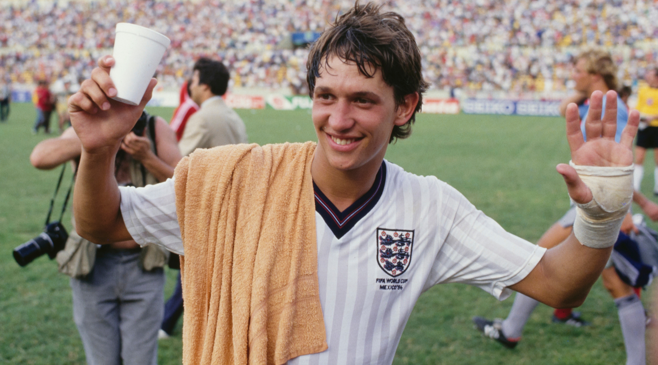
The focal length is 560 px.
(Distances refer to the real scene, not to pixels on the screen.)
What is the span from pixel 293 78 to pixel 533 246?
118 ft

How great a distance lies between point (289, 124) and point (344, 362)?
19.8 metres

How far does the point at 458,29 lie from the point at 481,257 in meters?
41.6

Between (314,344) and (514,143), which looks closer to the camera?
(314,344)

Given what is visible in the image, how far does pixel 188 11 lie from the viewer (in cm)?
4697

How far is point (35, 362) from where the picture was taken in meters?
4.38

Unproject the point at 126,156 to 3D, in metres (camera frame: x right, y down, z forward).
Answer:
(-1.20, -0.15, 3.31)

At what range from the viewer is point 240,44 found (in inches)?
1699

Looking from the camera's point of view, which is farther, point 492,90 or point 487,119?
point 492,90

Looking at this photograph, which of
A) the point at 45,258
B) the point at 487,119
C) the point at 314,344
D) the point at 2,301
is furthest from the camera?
the point at 487,119

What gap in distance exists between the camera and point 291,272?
1805 mm

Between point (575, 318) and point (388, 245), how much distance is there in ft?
13.4

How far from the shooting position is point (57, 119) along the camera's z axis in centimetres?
2452

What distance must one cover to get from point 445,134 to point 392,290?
58.2ft

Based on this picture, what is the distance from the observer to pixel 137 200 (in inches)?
71.2

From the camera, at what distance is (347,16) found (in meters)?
1.91

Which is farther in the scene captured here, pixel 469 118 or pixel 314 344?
pixel 469 118

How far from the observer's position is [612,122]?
170 centimetres

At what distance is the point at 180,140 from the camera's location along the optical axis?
495 cm

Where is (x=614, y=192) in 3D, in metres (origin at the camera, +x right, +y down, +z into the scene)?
(0.86, 0.03, 1.69)

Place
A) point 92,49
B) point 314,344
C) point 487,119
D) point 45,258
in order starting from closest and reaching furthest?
1. point 314,344
2. point 45,258
3. point 487,119
4. point 92,49

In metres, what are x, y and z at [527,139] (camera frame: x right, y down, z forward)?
(6.38, -1.38, 17.95)

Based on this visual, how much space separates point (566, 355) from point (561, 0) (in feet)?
138
